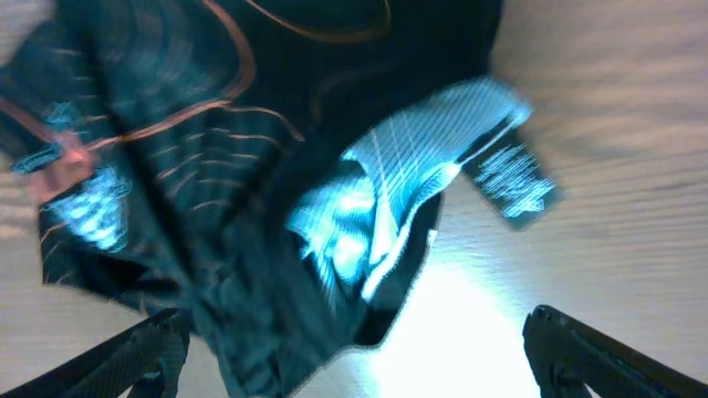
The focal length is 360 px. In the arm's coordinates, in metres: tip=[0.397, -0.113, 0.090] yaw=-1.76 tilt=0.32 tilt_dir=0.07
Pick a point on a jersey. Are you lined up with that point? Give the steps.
Jersey: at (221, 199)
Where the gripper would land: (367, 255)
Gap right in the picture: about -0.066 m
Gap up in the picture: about 0.023 m
Picture right, in the arm's axes = (cos(yaw), sin(yaw)) = (cos(-1.76), sin(-1.76)) = (-0.188, -0.982)
Picture up, in the arm's axes = (-sin(yaw), cos(yaw)) = (0.982, -0.188)
Move = gap right * picture right + gap up * picture up = -0.066 * (-0.188, -0.982) + 0.023 * (0.982, -0.188) = (0.035, 0.060) m
Target = tip + move = (0.397, -0.113) + (0.035, 0.060) = (0.432, -0.053) m
Distance to move = sqrt(0.035^2 + 0.060^2) = 0.069 m
Lined up (within 0.02 m)? 0.069 >= 0.02, so no
